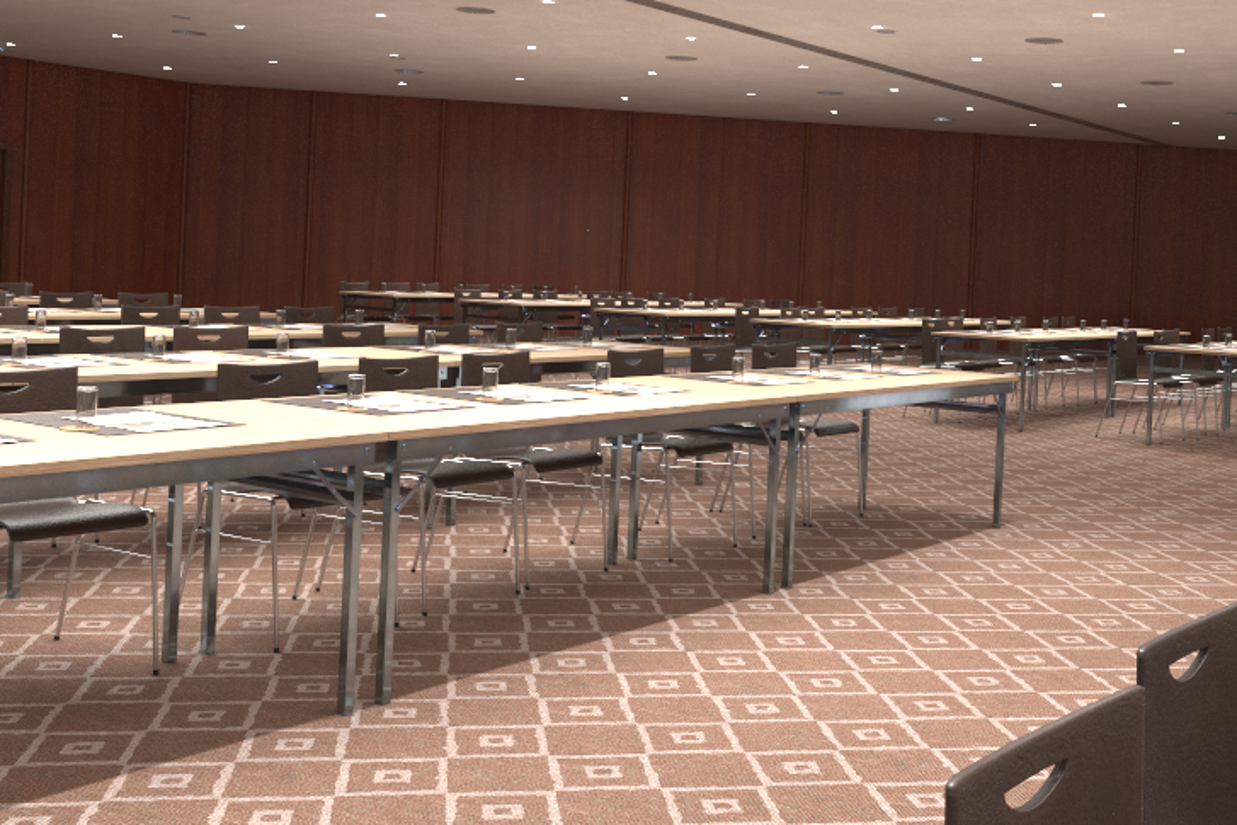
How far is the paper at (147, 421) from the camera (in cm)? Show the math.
Edges: (62, 424), (234, 424)
Physical span ≈ 50.3 cm
Span in pixels = 234 - 62 = 172 px
Focal length ≈ 1510 px
Depth = focal length · physical span / span in pixels = 1510 · 50.3 / 172 = 441.6 cm
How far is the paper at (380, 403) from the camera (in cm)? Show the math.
Edges: (321, 403), (457, 404)
Physical span ≈ 47.1 cm
Span in pixels = √((457 - 321)² + (404 - 403)²) = 136 px
Depth = focal length · physical span / span in pixels = 1510 · 47.1 / 136 = 522.9 cm
